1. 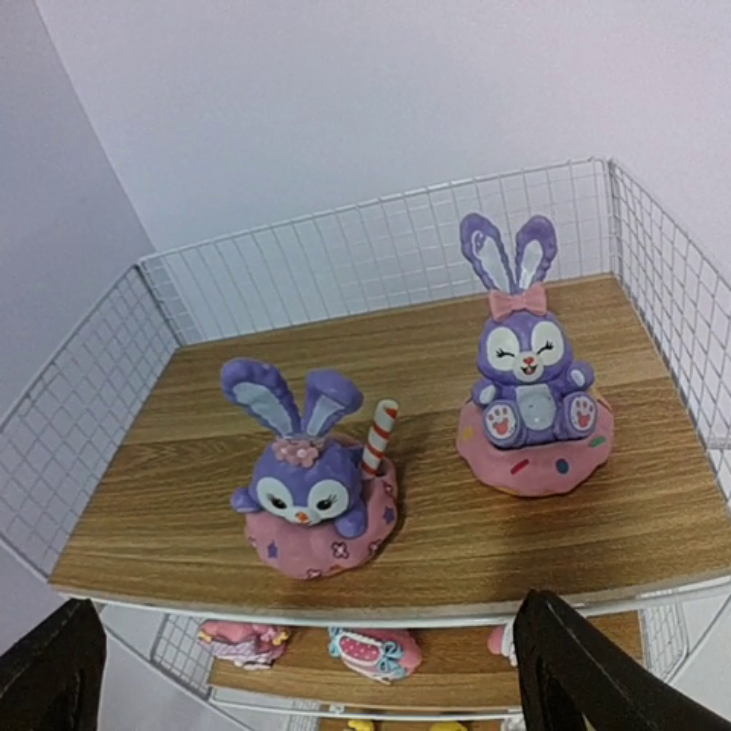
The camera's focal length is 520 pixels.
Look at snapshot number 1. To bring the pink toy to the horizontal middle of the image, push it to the right.
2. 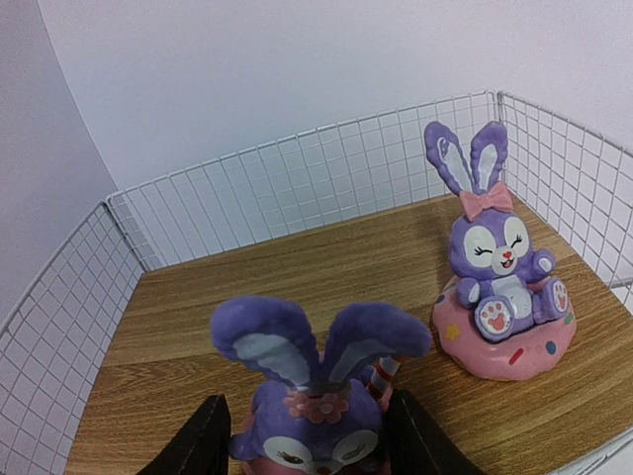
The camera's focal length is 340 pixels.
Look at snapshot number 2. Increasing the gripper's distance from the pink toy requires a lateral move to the left.
